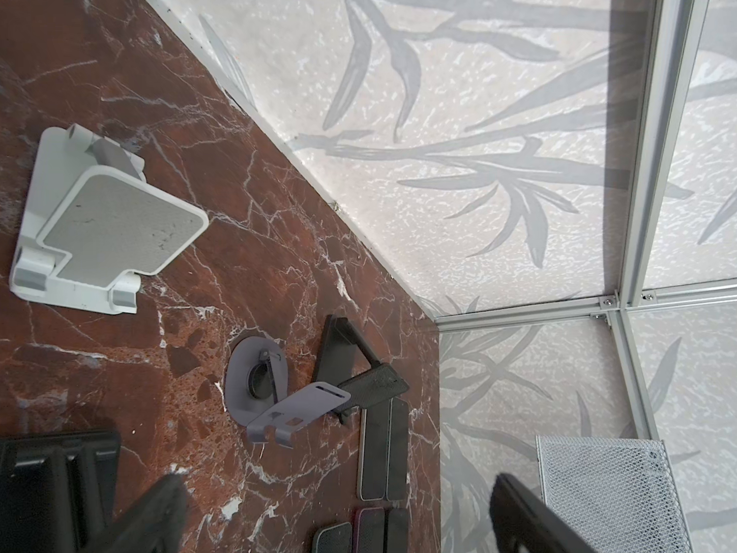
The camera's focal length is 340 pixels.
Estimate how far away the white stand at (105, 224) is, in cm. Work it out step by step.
True size: about 10.1 cm
Opposite edges: (24, 206), (190, 244)
Size in pixels = sqrt((190 - 24)^2 + (244 - 206)^2) = 170 px
Depth = focal length * true size / size in pixels = 340 * 10.1 / 170 = 20.2 cm
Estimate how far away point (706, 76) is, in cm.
34.9
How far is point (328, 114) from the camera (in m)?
0.430
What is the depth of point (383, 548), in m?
0.491
